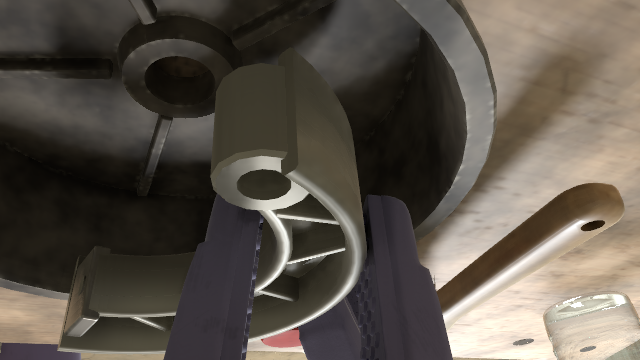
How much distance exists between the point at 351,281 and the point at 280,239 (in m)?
0.021

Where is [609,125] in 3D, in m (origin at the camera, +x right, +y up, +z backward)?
(0.116, 0.022, -0.211)

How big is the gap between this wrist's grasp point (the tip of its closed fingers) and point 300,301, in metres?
0.029

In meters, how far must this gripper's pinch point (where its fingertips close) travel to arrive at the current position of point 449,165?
0.039

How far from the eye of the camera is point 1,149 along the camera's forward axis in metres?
0.174

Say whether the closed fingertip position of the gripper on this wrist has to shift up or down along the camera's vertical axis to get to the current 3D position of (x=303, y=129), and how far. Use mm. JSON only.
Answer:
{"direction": "up", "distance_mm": 17}

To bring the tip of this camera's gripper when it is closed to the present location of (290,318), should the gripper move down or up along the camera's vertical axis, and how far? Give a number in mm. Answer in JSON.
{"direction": "down", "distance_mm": 30}

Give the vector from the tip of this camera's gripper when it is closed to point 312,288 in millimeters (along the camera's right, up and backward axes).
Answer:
(0, -21, -10)

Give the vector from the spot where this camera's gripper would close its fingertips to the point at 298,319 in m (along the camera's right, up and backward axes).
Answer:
(-0.004, -0.030, -0.012)

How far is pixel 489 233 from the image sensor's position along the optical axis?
0.282 m

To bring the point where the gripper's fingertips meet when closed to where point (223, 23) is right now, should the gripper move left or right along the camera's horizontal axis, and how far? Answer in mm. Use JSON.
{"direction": "left", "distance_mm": 24}

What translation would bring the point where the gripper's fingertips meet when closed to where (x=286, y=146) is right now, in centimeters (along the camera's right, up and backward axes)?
(-0.4, 1.4, 4.2)

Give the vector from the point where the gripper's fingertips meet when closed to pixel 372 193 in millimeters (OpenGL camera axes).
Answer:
(20, 3, -51)

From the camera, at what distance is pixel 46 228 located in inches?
6.99

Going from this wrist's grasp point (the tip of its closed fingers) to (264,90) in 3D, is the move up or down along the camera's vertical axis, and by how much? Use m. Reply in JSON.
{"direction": "up", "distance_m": 0.024}

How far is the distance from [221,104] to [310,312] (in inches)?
2.61

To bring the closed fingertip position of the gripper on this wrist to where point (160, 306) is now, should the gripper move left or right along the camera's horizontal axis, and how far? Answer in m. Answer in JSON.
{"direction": "left", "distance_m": 0.042}

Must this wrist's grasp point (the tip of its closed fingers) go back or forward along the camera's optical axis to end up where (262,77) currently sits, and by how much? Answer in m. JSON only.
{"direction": "back", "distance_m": 0.034}

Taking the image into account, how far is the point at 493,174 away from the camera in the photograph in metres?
0.233

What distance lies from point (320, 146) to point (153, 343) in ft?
0.318
